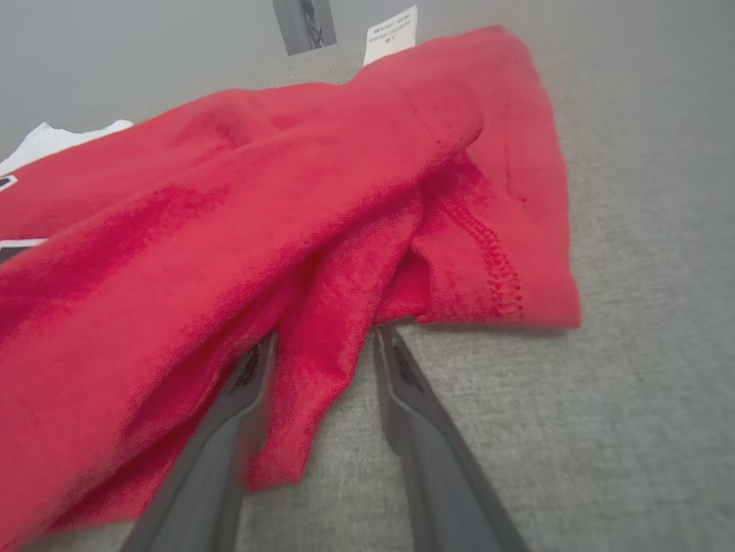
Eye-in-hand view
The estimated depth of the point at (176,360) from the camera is 0.077 meters.
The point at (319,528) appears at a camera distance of 0.073 meters.
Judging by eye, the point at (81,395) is 0.075 meters from the camera.
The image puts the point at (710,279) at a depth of 0.092 meters.
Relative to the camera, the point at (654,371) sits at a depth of 0.081 meters.
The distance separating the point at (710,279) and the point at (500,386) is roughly 0.055 meters.
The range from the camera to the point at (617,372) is 0.082 meters.
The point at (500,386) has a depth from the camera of 0.084 meters.
